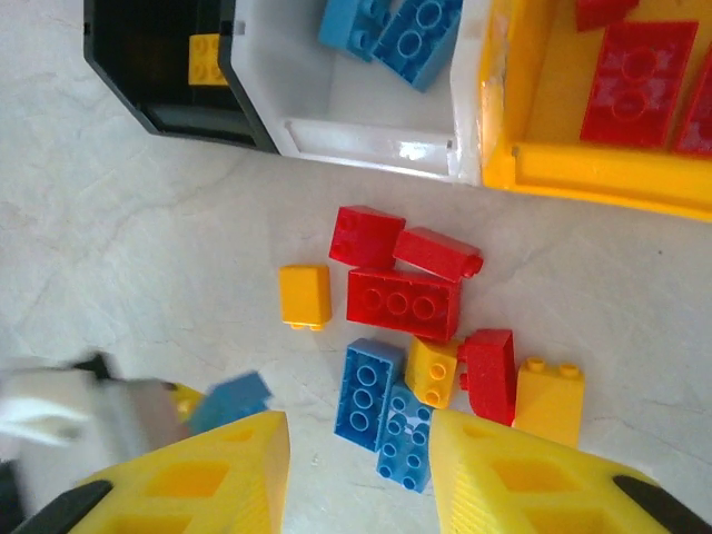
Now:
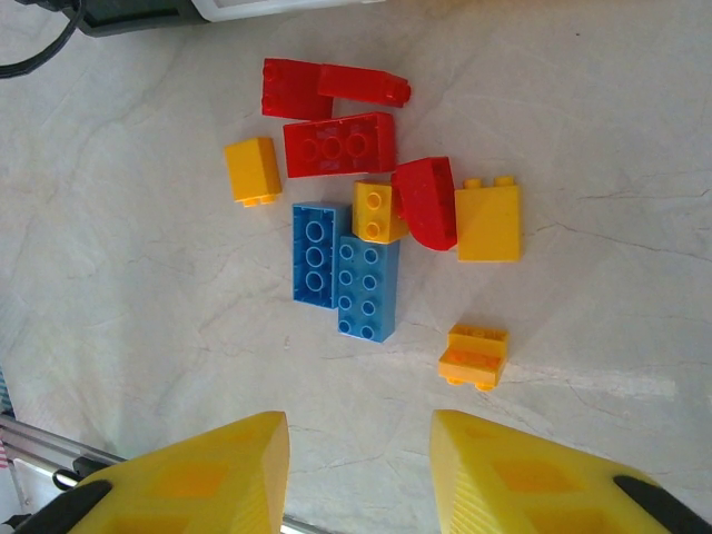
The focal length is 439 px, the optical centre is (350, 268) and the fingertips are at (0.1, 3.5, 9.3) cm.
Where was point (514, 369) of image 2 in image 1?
out of view
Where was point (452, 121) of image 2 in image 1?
[520, 298]
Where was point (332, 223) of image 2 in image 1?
[386, 373]
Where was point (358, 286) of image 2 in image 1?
[406, 438]
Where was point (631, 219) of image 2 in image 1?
[693, 432]
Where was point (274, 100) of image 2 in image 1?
[344, 249]
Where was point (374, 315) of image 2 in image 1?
[419, 470]
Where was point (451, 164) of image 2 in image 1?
[514, 337]
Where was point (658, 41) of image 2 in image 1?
out of view
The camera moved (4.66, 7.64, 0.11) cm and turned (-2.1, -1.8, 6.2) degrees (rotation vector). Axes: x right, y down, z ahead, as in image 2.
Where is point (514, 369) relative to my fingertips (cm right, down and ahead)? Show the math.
In image 1: out of view, so can't triangulate
Depth by eye ≈ 25.1 cm
Right of the camera = (x - centre x) * depth / focal length = (514 - 350) * 25.1 / 439 = 9.4 cm
Down from the camera = (y - centre y) * depth / focal length = (369 - 268) * 25.1 / 439 = 5.8 cm
Offset = (right, down, depth) - fingertips = (9.4, 5.8, 25.1) - (0.1, 3.5, 9.3) = (9.3, 2.3, 15.8) cm
Between the fingers? no
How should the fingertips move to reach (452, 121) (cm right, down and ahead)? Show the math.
In image 1: (520, 298)
Lens distortion: small
With the camera's turn undone = (520, 298) rotated by (2.1, 1.8, -6.2) degrees = (537, 263)
Disparity in y = 263 - 121 = 142 px
Pixels from centre = 263 - 268 = -5 px
Depth = (focal length * move down - pixels from centre * move ahead) / disparity = (439 * 7.64 - (-5) * 0.11) / 142 = (3353.96 - (-0.55)) / 142 = 3354.51 / 142 = 23.6 cm
Right of the camera = (x - centre x) * depth / focal length = (452 - 350) * 23.6 / 439 = 5.5 cm
Down from the camera = (y - centre y) * depth / focal length = (121 - 268) * 23.6 / 439 = -7.9 cm
Offset = (right, down, depth) - fingertips = (5.5, -7.9, 23.6) - (0.1, 3.5, 9.3) = (5.4, -11.4, 14.3) cm
Between the fingers? no
